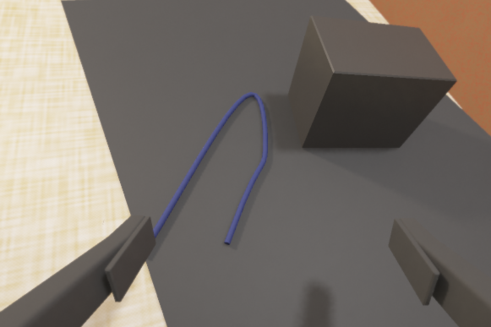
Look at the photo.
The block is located 115 mm from the end effector's fingertips.
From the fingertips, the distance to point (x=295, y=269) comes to 57 mm.
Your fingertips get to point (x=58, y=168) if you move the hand 136 mm to the left, 5 mm up and 62 mm forward.
